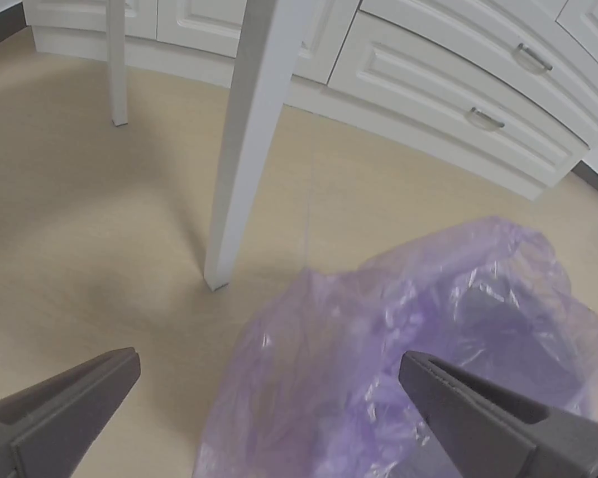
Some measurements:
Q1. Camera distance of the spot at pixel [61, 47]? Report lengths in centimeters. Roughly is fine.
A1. The depth is 50 centimeters.

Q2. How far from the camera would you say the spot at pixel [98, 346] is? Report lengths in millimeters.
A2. Close to 275 millimeters.

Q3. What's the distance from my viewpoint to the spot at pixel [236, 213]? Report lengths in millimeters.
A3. I'd estimate 239 millimeters.

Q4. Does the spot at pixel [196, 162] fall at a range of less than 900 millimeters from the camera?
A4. yes

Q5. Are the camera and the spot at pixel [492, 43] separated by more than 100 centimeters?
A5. no

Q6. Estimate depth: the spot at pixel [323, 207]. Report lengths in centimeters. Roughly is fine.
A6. That's 51 centimeters.

